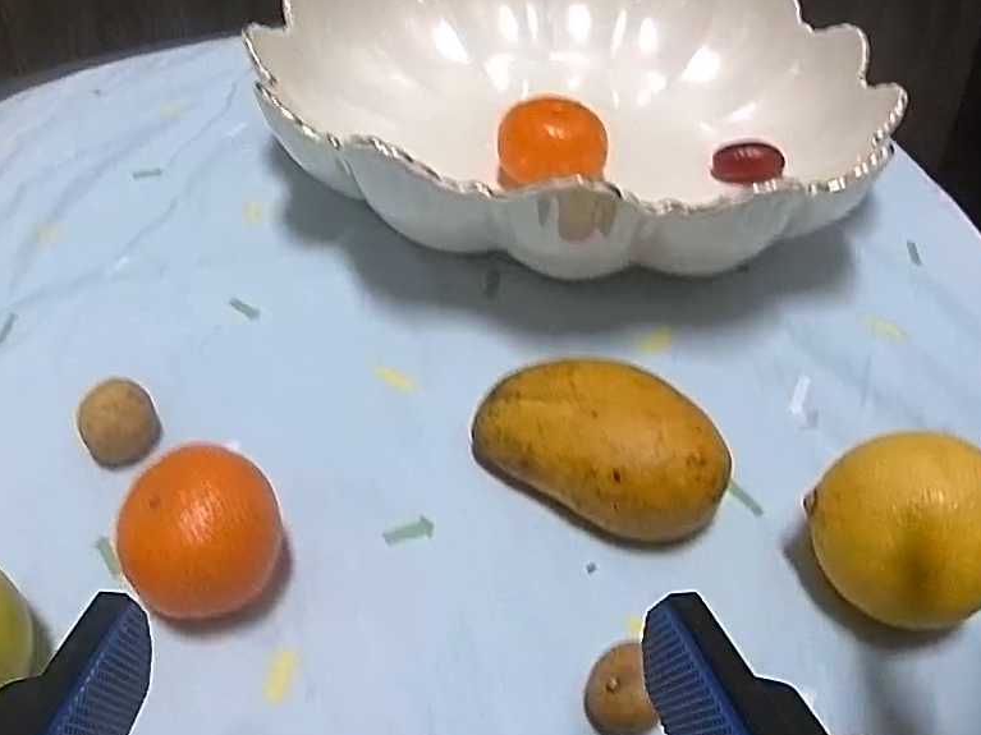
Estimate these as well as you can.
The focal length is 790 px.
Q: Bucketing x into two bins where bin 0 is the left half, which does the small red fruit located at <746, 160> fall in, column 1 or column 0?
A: Column 1
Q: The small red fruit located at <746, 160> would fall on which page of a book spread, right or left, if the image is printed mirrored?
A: Left
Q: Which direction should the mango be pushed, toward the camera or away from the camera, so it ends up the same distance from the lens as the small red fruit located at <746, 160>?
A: Away from the camera
